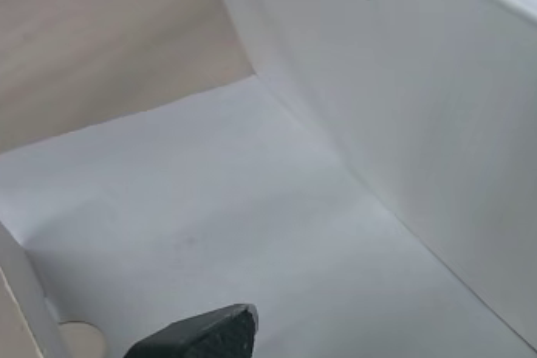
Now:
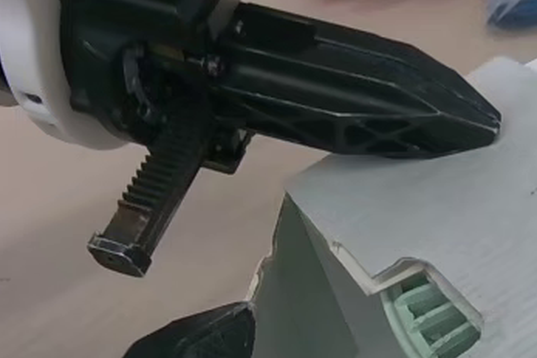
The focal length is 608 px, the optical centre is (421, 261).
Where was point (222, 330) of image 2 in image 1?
on the gripper
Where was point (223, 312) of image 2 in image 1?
on the gripper
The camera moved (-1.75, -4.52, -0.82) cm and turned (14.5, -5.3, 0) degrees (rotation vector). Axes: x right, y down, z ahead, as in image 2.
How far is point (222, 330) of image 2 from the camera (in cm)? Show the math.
In image 1: it moves with the camera, so can't triangulate
Depth ≈ 8.8 cm
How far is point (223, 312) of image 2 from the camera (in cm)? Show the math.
In image 1: it moves with the camera, so can't triangulate
Depth ≈ 9.4 cm
